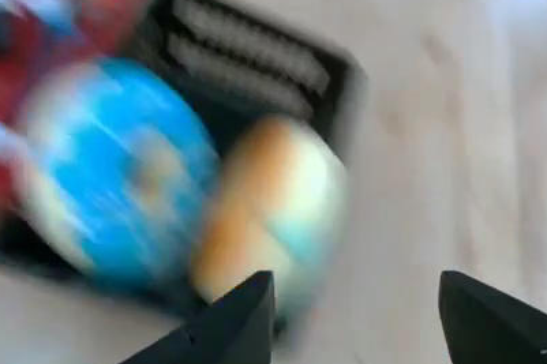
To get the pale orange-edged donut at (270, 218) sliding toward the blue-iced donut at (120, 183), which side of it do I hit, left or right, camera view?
Right.
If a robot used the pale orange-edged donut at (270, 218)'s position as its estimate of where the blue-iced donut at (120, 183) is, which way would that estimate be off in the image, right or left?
Right.
